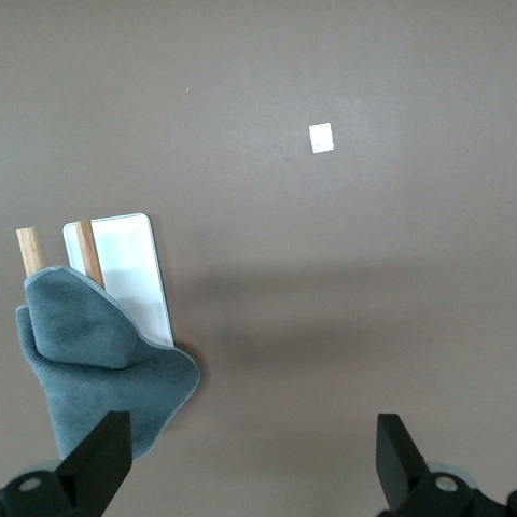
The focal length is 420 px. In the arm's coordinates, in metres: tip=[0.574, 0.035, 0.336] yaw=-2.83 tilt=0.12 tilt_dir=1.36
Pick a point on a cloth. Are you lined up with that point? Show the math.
Cloth: at (96, 366)
Going straight down, the gripper lands at: (290, 260)
Gap right in the image ≈ -0.184 m
Gap up in the image ≈ -0.079 m
Image right, in the arm's axes = (cos(yaw), sin(yaw)) = (cos(-2.83), sin(-2.83)) = (-0.952, -0.307)
Image up, in the arm's axes = (-sin(yaw), cos(yaw)) = (0.307, -0.952)
Move = gap right * image right + gap up * image up = -0.184 * (-0.952, -0.307) + (-0.079) * (0.307, -0.952) = (0.151, 0.132) m
New position = tip + move = (0.574, 0.035) + (0.151, 0.132) = (0.725, 0.167) m
Distance to move = sqrt(0.151^2 + 0.132^2) = 0.201 m
Lined up (within 0.02 m)? 0.201 >= 0.02, so no
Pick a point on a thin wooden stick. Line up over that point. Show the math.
Thin wooden stick: at (86, 237)
Going straight down, the gripper lands at: (290, 260)
Gap right in the image ≈ -0.191 m
Gap up in the image ≈ 0.045 m
Image right, in the arm's axes = (cos(yaw), sin(yaw)) = (cos(-2.83), sin(-2.83)) = (-0.952, -0.307)
Image up, in the arm's axes = (-sin(yaw), cos(yaw)) = (0.307, -0.952)
Move = gap right * image right + gap up * image up = -0.191 * (-0.952, -0.307) + 0.045 * (0.307, -0.952) = (0.196, 0.016) m
New position = tip + move = (0.574, 0.035) + (0.196, 0.016) = (0.770, 0.051) m
Distance to move = sqrt(0.196^2 + 0.016^2) = 0.197 m
Lined up to begin with (within 0.02 m)? 0.197 >= 0.02, so no
